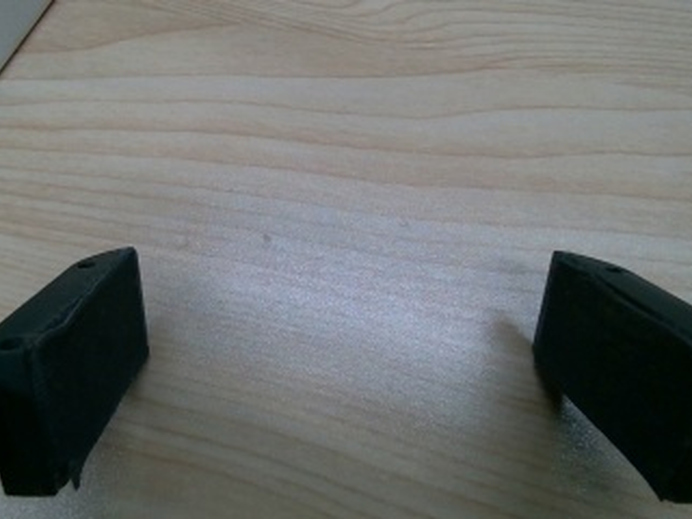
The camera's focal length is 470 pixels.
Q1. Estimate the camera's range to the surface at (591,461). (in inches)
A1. 3.7 inches

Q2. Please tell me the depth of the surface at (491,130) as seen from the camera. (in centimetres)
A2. 13.1 centimetres

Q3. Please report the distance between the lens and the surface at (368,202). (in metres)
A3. 0.118 metres

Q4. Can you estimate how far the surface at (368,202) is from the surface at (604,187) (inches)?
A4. 2.4 inches

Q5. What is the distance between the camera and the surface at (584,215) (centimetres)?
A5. 12.1 centimetres

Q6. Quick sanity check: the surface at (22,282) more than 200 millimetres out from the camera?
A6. No

